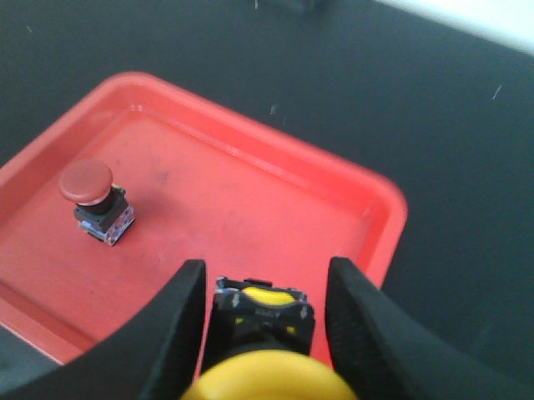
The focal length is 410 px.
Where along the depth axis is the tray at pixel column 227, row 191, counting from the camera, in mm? Roughly 406 millimetres from the viewpoint.
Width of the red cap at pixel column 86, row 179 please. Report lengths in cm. Somewhere near 3.7 centimetres.
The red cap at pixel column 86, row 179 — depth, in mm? Close to 310 millimetres.
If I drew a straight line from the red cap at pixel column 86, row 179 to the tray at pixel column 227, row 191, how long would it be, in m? I'd say 0.136 metres.
